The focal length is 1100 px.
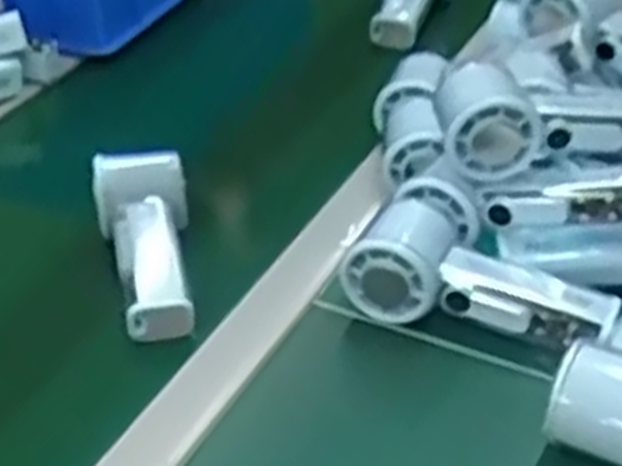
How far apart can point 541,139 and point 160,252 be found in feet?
0.816

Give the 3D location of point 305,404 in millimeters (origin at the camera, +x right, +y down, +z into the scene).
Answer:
(-3, 96, 622)

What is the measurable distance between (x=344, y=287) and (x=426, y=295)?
5.2 cm

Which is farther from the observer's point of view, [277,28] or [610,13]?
[277,28]

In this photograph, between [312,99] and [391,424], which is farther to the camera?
[312,99]

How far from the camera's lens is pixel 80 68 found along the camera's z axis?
1034 mm

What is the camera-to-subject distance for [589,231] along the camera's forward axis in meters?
0.680

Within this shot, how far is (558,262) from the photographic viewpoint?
0.682 meters

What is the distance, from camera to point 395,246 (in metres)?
0.646

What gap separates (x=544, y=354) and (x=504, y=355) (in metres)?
0.023

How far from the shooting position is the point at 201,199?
6.019ft

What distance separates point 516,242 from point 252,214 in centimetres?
119.5

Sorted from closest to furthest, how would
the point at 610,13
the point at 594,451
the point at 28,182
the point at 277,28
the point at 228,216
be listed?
the point at 594,451 → the point at 610,13 → the point at 28,182 → the point at 277,28 → the point at 228,216

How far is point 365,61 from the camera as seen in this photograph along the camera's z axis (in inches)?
63.06

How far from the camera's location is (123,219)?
72.7 cm

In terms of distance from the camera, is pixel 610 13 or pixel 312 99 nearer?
pixel 610 13

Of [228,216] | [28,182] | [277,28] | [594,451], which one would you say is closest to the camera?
[594,451]

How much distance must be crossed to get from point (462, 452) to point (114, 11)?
581mm

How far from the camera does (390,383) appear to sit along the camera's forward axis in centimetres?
65.2

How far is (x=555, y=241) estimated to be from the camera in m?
0.689

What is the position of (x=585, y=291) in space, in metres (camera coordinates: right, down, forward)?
(0.157, 0.034, 0.654)

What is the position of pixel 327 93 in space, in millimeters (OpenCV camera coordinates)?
(24, -208, 1659)

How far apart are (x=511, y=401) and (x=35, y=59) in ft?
1.748
